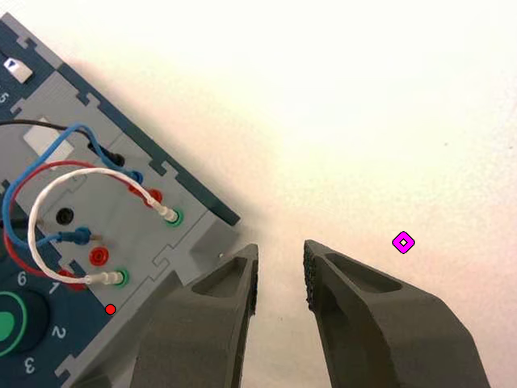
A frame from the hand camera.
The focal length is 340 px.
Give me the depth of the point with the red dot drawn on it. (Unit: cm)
23.1cm.

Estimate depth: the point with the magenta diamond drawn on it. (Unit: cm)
29.1cm.

